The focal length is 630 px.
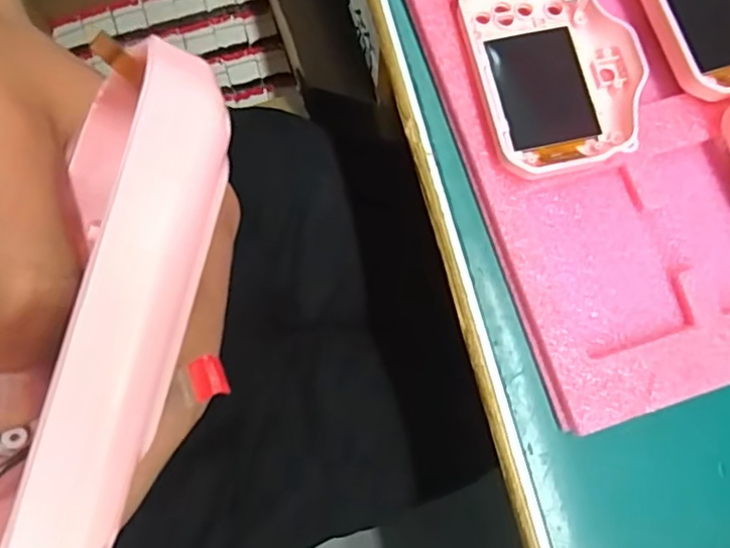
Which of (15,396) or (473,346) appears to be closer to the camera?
(15,396)

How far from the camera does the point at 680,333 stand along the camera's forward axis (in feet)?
0.738

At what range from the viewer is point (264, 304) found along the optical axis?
41.2cm

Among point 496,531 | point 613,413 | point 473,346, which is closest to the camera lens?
point 613,413

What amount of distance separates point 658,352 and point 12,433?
0.655 ft

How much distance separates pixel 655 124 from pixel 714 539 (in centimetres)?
15.6

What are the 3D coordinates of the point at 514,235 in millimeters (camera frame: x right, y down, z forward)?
(56, -14, 229)

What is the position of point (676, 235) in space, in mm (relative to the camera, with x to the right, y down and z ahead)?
(121, -15, 238)

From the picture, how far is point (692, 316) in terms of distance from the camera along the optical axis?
226mm

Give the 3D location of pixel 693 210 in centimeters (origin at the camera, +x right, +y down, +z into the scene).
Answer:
(13.0, -2.5, 24.0)

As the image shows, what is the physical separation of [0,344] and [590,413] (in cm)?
18.2

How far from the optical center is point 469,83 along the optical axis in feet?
0.779

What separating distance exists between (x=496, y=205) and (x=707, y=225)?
0.085 m

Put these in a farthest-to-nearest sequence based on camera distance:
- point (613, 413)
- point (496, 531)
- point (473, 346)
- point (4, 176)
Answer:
point (496, 531) > point (473, 346) > point (613, 413) > point (4, 176)

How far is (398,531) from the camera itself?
1224 mm

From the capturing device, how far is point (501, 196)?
0.765 feet

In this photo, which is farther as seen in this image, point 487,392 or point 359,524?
point 359,524

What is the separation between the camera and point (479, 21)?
0.243m

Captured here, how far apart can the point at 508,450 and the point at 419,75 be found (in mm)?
151

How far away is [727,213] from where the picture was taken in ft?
0.790

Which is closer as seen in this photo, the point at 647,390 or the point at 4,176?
the point at 4,176

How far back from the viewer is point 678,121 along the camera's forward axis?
238mm

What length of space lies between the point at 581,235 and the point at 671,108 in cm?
6.3
